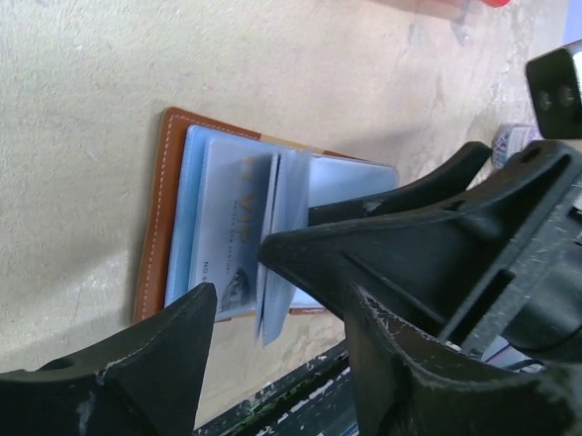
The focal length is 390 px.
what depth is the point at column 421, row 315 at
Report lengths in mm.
151
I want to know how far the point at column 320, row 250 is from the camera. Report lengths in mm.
158
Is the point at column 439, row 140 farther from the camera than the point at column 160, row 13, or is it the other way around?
point at column 439, row 140
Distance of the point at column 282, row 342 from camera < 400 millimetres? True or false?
true
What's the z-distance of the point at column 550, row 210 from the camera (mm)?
132
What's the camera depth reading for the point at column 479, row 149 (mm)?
202
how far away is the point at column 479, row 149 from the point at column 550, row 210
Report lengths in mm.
78
